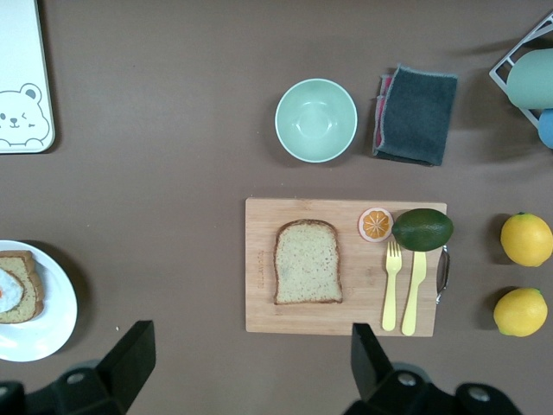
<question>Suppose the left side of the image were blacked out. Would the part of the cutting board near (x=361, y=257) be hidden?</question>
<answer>No</answer>
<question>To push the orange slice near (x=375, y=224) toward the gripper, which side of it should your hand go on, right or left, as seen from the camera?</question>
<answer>Right</answer>
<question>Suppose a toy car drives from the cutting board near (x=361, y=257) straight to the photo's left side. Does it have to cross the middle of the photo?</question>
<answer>Yes</answer>
